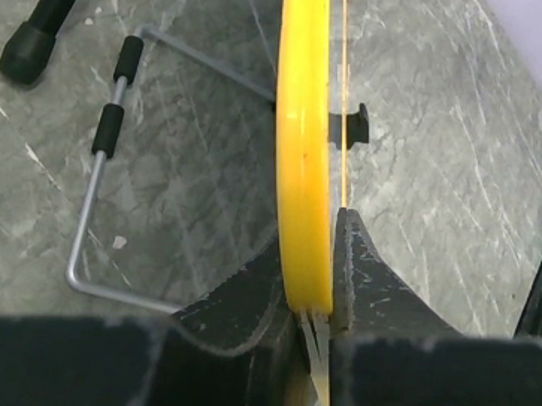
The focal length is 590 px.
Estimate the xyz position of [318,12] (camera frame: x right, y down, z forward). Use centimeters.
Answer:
(0.6, -2.5, 7.4)

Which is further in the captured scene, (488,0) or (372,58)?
(488,0)

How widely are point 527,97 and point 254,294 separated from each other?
671 millimetres

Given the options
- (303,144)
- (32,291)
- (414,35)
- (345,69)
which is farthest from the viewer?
(414,35)

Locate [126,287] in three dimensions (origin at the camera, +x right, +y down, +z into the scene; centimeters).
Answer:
(-6.6, 3.9, 28.8)

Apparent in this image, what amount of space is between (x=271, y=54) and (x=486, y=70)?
0.322 meters

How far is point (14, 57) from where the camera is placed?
0.273 m

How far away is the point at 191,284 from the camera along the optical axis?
1.016 feet

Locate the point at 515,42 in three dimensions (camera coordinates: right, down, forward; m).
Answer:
(0.324, -0.212, 0.726)

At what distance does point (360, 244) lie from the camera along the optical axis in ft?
0.381

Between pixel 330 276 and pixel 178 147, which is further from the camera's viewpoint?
pixel 178 147

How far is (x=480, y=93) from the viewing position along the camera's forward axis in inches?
23.20

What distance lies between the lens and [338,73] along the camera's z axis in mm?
441

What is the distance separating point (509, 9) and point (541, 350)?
0.776m

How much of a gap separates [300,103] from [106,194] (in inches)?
9.48

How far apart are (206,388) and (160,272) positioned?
0.258 meters

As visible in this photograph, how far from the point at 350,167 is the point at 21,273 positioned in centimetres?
22.8

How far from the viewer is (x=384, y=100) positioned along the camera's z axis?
18.50 inches

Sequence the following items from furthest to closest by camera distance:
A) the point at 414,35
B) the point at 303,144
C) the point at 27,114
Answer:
the point at 414,35 > the point at 27,114 > the point at 303,144

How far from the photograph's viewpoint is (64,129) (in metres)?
0.294

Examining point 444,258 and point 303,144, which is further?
point 444,258

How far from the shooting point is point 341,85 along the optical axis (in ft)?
1.433

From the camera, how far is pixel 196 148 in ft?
1.108
